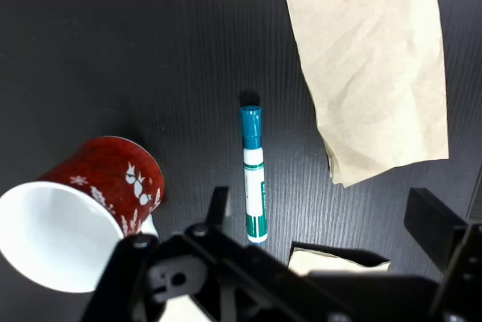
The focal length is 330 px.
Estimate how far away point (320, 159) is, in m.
0.30
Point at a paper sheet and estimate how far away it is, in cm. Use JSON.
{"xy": [378, 98], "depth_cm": 27.6}
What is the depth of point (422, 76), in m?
0.27
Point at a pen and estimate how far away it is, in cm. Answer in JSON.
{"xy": [254, 179], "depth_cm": 29.1}
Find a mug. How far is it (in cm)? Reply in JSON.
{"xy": [112, 172], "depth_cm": 24.8}
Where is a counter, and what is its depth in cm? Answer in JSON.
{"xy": [181, 81], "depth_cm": 27.7}
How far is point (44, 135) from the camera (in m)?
0.30
